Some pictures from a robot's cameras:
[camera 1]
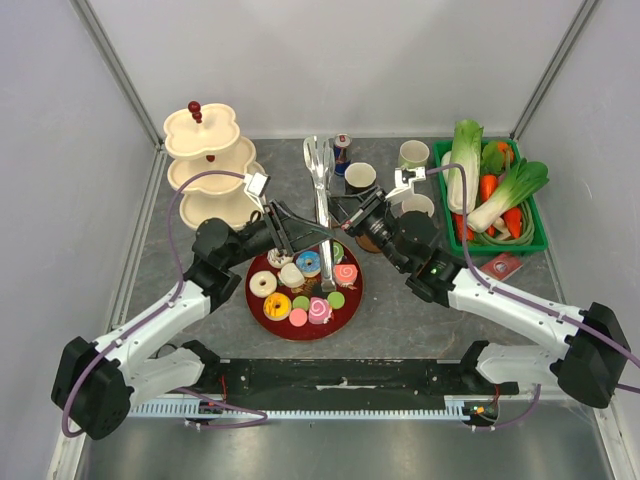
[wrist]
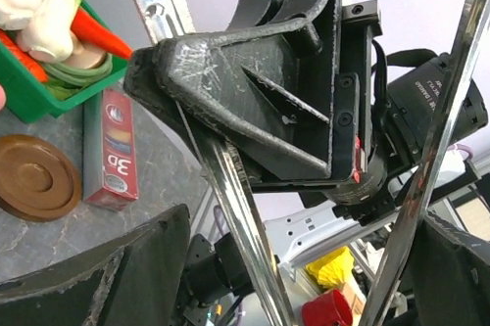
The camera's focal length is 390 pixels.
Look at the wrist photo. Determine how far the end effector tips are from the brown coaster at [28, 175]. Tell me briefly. About 417 millimeters from the brown coaster at [28, 175].
